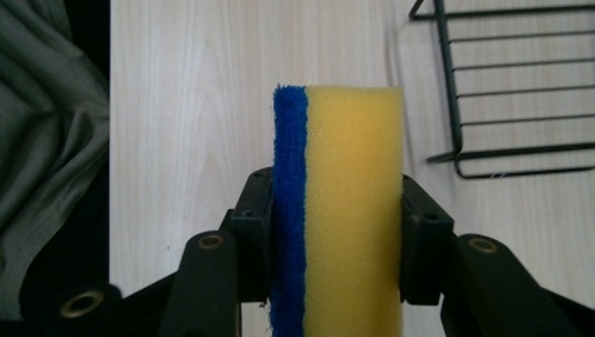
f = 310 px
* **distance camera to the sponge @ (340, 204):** 0.076 metres.
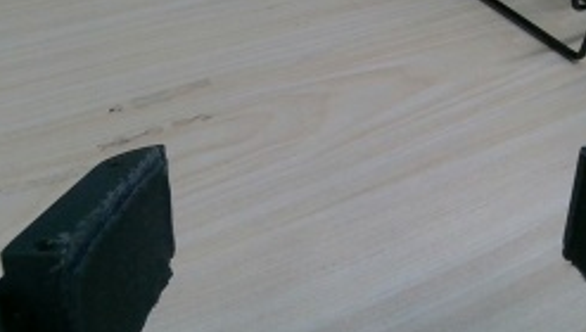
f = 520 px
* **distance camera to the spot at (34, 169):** 0.235 metres.
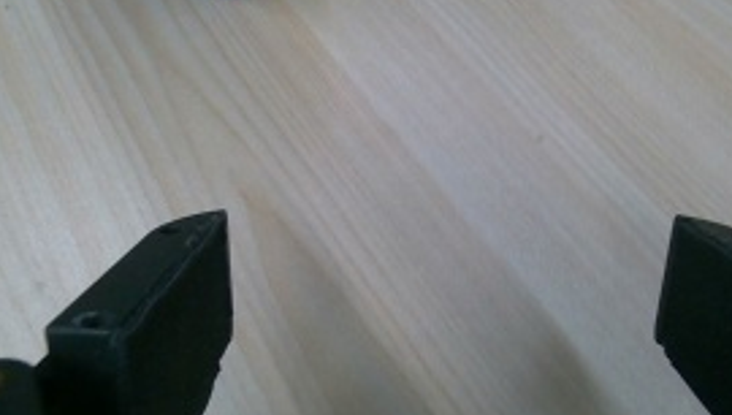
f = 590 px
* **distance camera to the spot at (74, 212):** 0.147 metres.
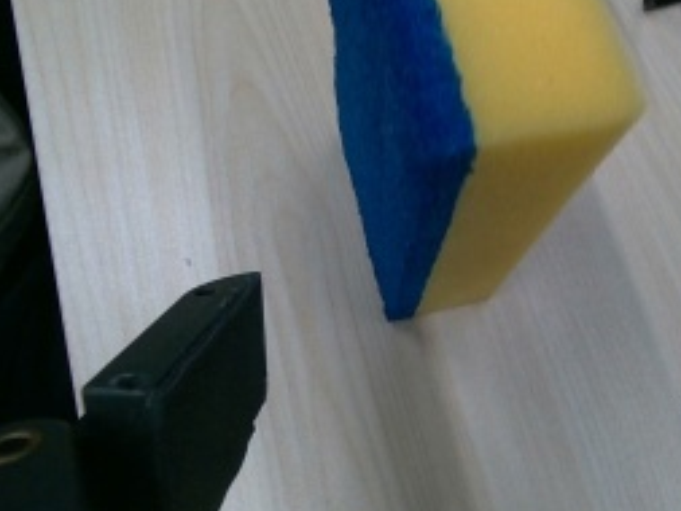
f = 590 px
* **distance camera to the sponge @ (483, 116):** 0.077 metres.
